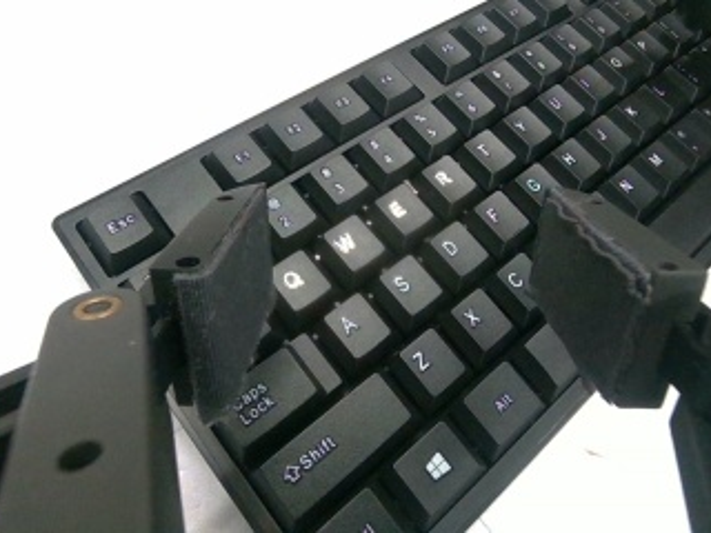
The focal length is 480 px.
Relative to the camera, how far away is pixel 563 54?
0.584 feet

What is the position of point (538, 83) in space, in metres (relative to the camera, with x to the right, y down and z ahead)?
(0.066, -0.066, 0.171)

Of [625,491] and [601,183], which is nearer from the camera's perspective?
[625,491]

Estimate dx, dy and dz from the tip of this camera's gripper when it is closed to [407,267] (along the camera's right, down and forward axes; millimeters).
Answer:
(6, 5, 26)

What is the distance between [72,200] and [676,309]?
159mm

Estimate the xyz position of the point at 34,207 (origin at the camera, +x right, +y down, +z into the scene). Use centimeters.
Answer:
(-9.7, -1.8, 14.8)

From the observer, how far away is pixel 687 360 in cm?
6.0

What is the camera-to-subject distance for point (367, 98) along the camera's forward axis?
0.16 m

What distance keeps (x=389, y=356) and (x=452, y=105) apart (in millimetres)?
88

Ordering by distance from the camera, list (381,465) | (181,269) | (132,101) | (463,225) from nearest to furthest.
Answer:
(181,269) → (381,465) → (463,225) → (132,101)

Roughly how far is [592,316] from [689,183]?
13.0 cm

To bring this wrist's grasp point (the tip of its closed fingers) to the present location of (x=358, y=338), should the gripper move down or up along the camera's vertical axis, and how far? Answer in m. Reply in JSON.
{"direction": "down", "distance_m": 0.023}

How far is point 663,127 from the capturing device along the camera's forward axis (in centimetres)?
17.3

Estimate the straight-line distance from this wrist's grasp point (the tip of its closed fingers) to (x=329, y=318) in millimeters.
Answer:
29

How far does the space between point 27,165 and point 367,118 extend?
0.11 meters

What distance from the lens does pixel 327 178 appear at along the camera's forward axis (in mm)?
143

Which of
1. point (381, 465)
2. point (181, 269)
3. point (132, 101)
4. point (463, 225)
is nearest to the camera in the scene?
point (181, 269)

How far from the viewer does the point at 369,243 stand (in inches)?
5.32

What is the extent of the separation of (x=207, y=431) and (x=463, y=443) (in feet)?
0.20

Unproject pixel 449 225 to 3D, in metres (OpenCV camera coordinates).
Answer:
(0.028, -0.012, 0.141)

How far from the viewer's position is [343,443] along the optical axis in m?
0.11

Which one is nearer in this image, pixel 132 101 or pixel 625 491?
pixel 625 491

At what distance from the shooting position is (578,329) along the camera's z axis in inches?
3.01

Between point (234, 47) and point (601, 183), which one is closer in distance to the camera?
point (601, 183)

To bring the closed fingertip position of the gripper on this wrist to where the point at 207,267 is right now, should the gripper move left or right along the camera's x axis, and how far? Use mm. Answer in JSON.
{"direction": "left", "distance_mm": 32}

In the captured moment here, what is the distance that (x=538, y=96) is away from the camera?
6.81 inches

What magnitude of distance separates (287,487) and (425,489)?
3.2 centimetres
